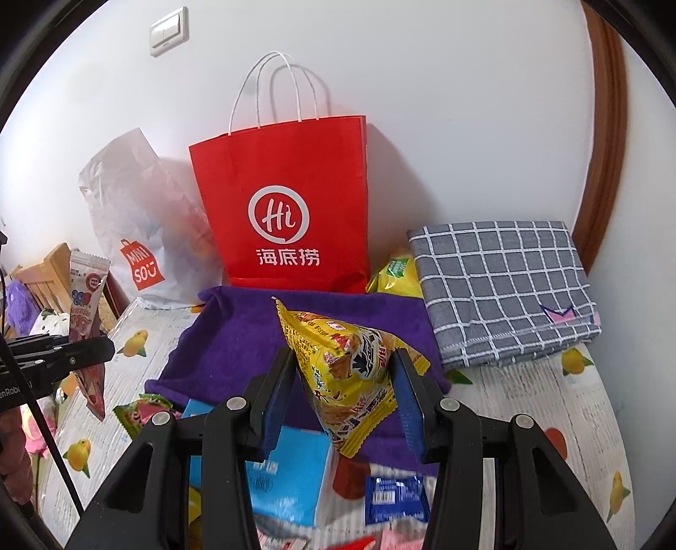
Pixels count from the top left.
Input: Quick one: depth of the yellow triangular snack bag seen at (342, 377)? Use a full sentence.
Output: In this image, the depth of the yellow triangular snack bag seen at (342, 377) is roughly 93 mm.
Input: The yellow-green packet seen at (397, 274) nearer to the lens than the blue box seen at (292, 478)? (yes/no)
Output: No.
Input: How much distance separates the camera from the small blue packet seen at (395, 499)? Use a full sentence.
Output: The small blue packet seen at (395, 499) lies at roughly 176 mm from the camera.
